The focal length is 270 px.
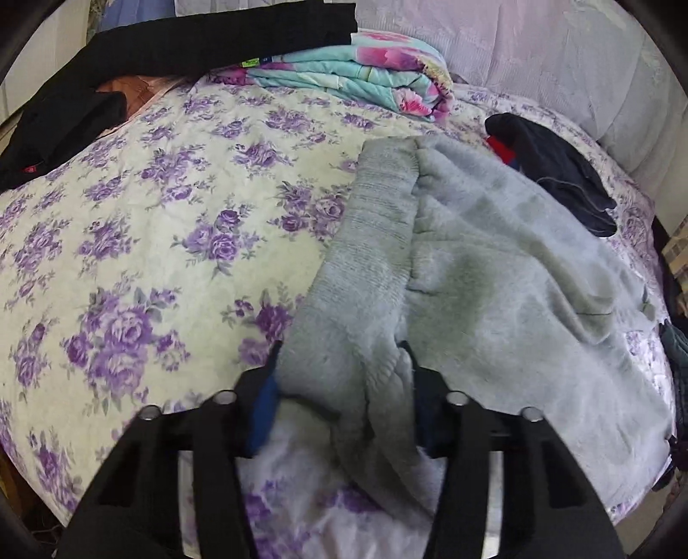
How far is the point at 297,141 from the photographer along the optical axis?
24.6cm

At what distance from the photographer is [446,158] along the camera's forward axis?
0.193 metres

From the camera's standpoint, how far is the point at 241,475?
8.3 cm

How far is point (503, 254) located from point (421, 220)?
0.179ft

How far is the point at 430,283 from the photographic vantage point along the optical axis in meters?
0.127

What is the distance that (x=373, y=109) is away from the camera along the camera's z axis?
332 millimetres

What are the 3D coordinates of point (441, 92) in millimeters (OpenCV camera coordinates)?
(159, -299, 313)

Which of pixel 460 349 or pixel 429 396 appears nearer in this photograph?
pixel 429 396

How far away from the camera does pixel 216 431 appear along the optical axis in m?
0.061

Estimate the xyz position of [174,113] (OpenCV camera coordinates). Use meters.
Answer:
(-0.233, -0.238, 0.259)

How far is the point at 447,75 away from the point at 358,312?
0.469 meters

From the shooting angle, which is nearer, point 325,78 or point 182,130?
point 182,130

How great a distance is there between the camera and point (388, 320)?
0.354ft

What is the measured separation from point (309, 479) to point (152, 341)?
0.100 meters

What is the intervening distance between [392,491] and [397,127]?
0.369m

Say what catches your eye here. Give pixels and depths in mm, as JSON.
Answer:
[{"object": "floral bedspread", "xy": [142, 241], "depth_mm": 141}, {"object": "waistband", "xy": [370, 241], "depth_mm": 136}]

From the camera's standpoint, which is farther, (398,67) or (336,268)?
(398,67)

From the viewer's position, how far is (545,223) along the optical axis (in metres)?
0.241
